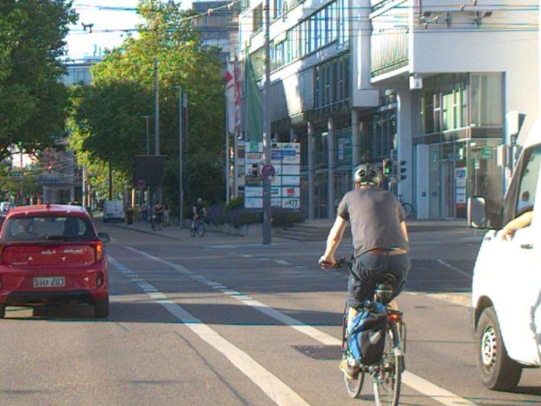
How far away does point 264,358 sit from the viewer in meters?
12.1

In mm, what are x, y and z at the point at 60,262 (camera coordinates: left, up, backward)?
(2679, -726, -16319)

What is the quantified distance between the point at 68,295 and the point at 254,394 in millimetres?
7411

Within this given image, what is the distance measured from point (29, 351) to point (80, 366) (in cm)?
136

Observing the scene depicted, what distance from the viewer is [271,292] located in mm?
20965

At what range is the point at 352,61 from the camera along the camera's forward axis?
73.3 m

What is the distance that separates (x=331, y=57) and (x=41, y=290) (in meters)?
62.4

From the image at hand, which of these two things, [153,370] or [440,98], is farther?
[440,98]

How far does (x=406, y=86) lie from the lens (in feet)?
224

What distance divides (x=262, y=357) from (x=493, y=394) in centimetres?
247

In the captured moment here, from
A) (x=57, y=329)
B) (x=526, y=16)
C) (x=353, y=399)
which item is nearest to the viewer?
(x=353, y=399)

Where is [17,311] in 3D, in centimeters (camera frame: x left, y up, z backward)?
(338, -140, -1699)

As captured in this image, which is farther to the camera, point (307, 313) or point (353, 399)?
point (307, 313)

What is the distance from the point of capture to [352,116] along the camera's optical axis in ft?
243

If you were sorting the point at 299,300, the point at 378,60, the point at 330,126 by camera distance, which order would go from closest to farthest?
the point at 299,300 < the point at 378,60 < the point at 330,126

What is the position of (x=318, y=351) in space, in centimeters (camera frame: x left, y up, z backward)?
(-47, -141, -1302)

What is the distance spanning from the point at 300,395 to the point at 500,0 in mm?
51805

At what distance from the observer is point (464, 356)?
1288 cm

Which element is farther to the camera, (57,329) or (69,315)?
(69,315)

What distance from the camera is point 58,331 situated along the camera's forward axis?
564 inches

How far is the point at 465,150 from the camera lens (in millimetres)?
60108

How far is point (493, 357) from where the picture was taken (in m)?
11.3

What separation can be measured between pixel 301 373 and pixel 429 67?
2118 inches
